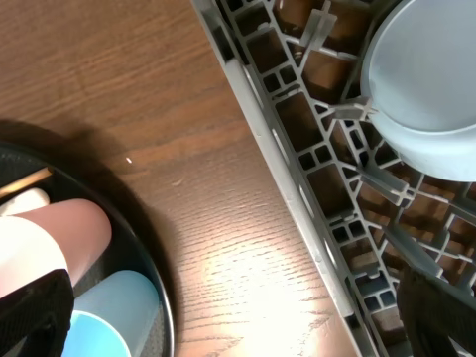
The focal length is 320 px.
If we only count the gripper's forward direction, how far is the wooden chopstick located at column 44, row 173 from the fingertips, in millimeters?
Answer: In the pointing direction, the distance still to close between the jaws and the wooden chopstick located at column 44, row 173 is 192 mm.
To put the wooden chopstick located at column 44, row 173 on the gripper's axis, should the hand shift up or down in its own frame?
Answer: To aim directly at the wooden chopstick located at column 44, row 173, the end effector must shift, in its own frame, down.
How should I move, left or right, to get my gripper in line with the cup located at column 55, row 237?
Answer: For alignment with the cup located at column 55, row 237, the direction of travel is left.
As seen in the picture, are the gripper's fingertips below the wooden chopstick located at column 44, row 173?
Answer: Yes.
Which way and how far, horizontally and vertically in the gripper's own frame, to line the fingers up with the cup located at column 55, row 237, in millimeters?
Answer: In the gripper frame, pointing the fingers straight at the cup located at column 55, row 237 calls for a shift of 122 mm left and 56 mm down.
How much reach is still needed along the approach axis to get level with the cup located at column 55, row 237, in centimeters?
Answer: In the pointing direction, the distance still to close between the jaws and the cup located at column 55, row 237 is 10.8 cm.
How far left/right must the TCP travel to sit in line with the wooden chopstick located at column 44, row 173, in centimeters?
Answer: I need to move sideways to line up with the wooden chopstick located at column 44, row 173, and the move is 17.3 cm left.
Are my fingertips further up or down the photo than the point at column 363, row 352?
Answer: In the photo, the fingertips appear further up.
